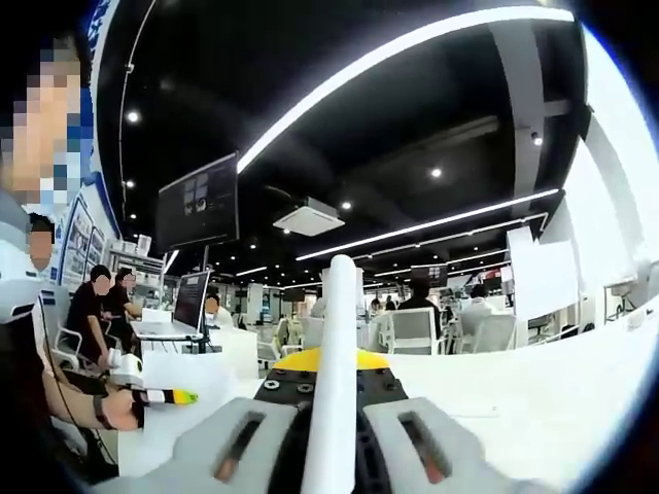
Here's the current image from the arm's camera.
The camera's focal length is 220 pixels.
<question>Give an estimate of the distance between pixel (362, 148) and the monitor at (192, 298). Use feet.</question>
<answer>8.5</answer>
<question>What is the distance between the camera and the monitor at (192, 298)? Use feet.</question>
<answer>2.5</answer>
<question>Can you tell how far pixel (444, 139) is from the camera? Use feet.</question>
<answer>7.5</answer>
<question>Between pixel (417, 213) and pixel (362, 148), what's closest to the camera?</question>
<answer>pixel (362, 148)</answer>
